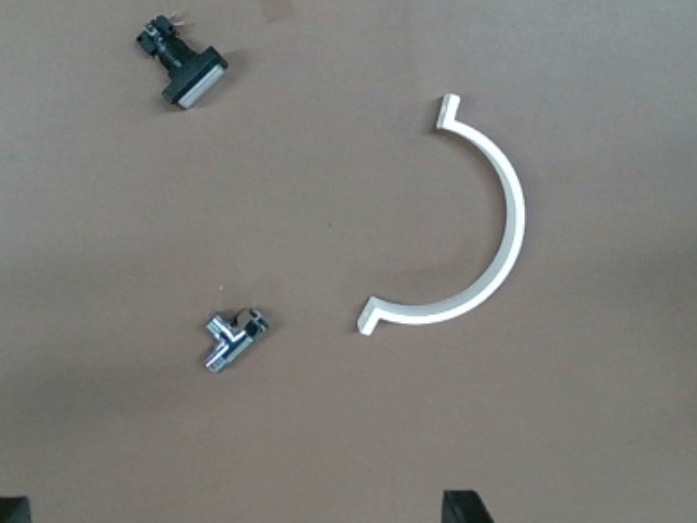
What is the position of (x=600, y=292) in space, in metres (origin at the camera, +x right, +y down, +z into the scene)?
(0.201, 0.024, 0.578)

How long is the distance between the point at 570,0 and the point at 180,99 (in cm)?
29.9

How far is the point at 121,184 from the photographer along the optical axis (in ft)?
1.730

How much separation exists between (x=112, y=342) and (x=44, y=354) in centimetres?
5.8

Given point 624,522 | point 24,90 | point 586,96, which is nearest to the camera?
point 24,90

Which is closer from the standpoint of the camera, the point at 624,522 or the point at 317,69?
the point at 317,69

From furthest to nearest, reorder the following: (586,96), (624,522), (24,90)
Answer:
(624,522)
(586,96)
(24,90)

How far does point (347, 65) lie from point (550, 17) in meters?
0.156

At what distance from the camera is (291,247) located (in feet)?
1.801

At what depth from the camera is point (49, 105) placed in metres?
0.511

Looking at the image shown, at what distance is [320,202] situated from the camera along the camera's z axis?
544mm

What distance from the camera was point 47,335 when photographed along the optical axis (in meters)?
0.546

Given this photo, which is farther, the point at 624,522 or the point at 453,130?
the point at 624,522

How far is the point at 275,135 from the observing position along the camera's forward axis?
53.1 cm

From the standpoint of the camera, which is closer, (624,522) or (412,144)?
(412,144)

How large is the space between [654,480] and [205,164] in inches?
18.09

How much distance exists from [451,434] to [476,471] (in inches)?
1.63

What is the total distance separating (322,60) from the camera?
1.715ft

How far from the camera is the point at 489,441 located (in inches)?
23.49

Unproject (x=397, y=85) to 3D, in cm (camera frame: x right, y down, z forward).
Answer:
(3.7, -13.4, 53.1)

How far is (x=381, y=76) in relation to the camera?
52.9 cm

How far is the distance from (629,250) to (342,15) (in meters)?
0.292

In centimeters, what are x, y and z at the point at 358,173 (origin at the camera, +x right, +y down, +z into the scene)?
(0.7, -6.8, 54.2)
